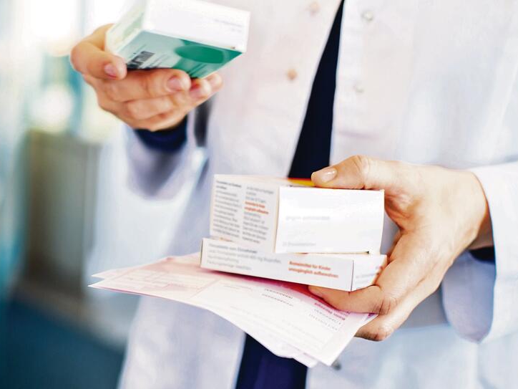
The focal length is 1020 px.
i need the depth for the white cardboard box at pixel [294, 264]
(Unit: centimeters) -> Roughly 55.4 cm.
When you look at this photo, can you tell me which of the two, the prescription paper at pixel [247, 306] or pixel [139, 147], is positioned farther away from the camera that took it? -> Pixel [139, 147].
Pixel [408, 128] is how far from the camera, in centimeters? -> Roughly 62.4 cm.
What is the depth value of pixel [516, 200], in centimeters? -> Roughly 59.1 cm.
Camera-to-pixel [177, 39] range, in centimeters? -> Roughly 53.5 cm.
